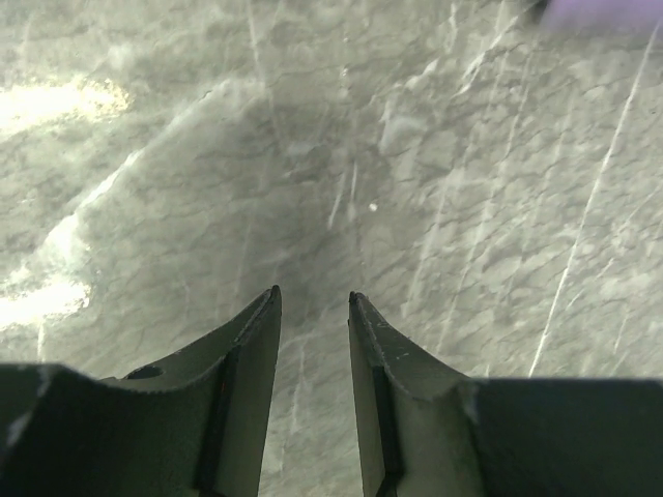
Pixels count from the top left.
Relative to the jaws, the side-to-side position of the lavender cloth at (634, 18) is 16.5cm to the right.
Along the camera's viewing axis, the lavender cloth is 21.3cm out.
